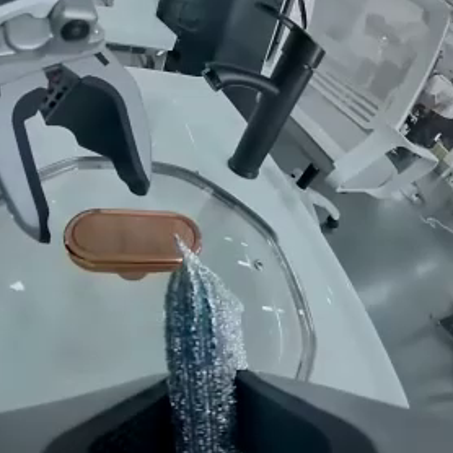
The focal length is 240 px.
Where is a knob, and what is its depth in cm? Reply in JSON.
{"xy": [131, 241], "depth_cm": 12.5}
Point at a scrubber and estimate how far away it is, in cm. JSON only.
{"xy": [201, 382], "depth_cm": 7.8}
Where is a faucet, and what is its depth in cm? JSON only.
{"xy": [276, 106], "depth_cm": 24.8}
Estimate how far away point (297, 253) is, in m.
0.262
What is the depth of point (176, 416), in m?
0.077
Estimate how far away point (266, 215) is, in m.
0.287
